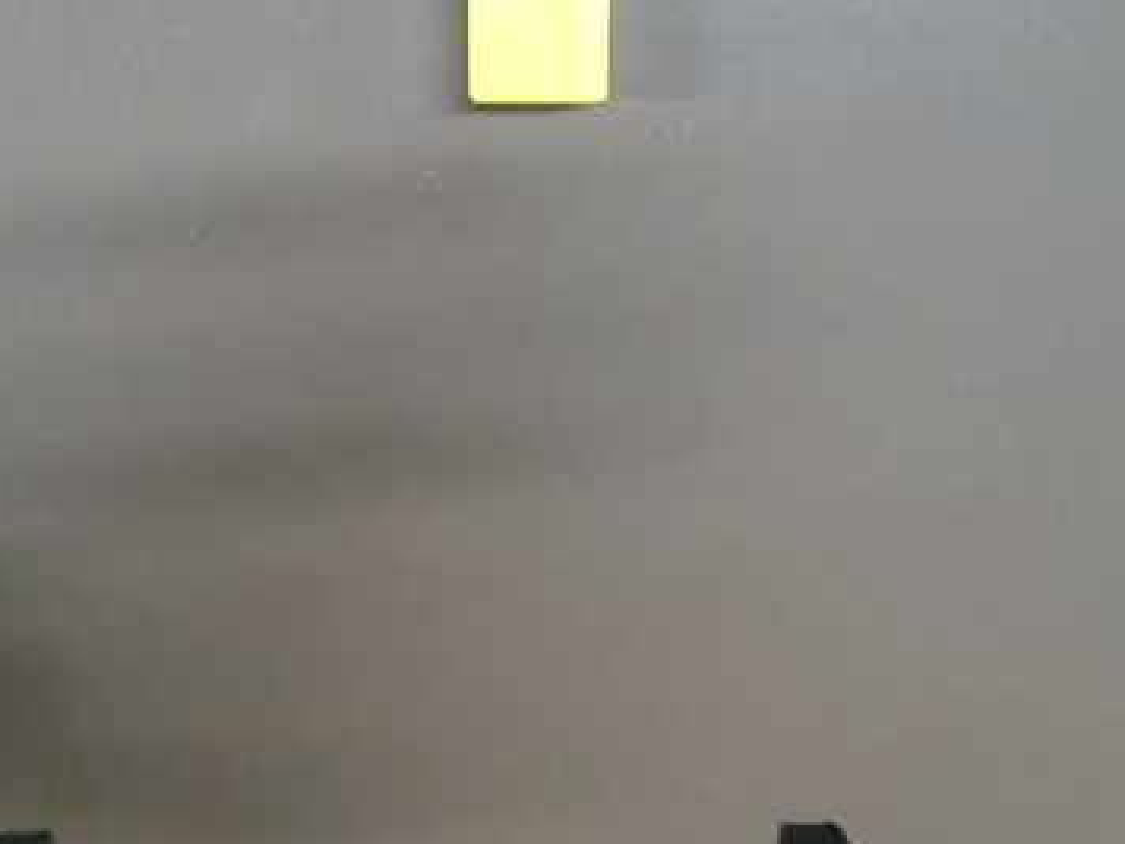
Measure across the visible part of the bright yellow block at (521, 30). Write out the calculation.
True size ≈ 5.0 cm
Edge pixels: (469, 30), (608, 30)
Apparent size = 608 − 469 = 139 px
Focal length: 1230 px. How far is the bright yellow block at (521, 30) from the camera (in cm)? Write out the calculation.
Depth = focal length × true size ÷ apparent size = 1230 × 5.0 ÷ 139 = 44.2 cm
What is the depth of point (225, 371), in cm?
52.1
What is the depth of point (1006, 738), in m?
0.560
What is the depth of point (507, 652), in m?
0.556
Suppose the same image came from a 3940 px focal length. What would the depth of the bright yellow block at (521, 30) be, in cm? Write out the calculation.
Depth = focal length × true size ÷ apparent size = 3940 × 5.0 ÷ 139 = 141.7 cm
